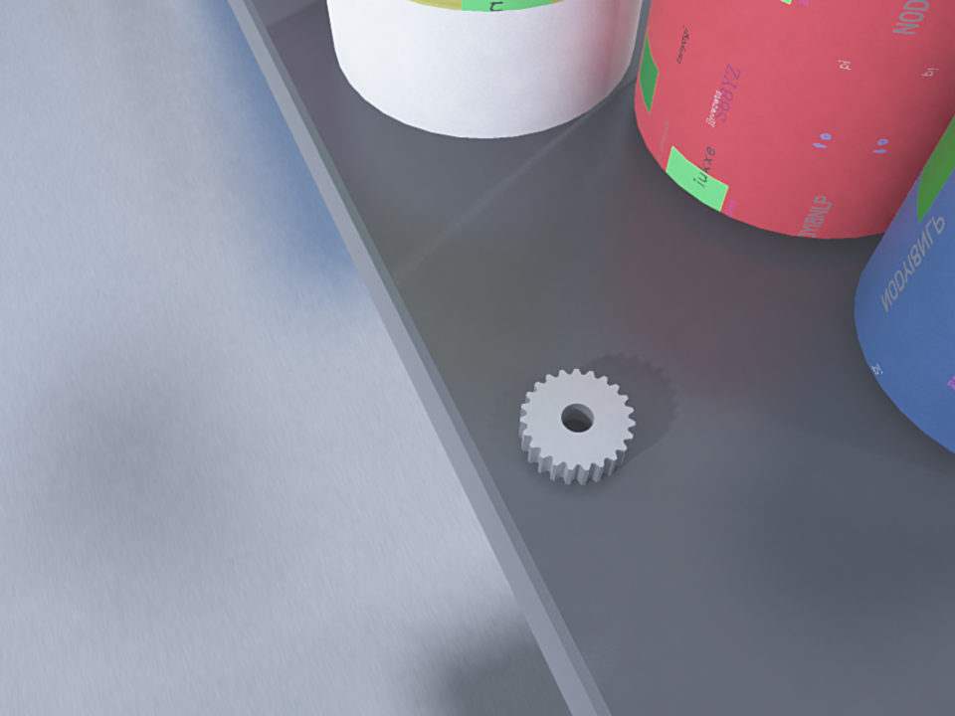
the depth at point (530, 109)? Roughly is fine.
24 cm.
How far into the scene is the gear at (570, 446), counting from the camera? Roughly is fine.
19 cm.
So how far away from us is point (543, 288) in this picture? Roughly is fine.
22 cm.
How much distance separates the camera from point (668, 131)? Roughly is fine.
22 cm.
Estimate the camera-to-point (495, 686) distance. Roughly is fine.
81 cm.
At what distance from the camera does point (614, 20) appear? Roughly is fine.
23 cm.
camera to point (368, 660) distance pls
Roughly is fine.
83 cm.
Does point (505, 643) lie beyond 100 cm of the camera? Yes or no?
No.
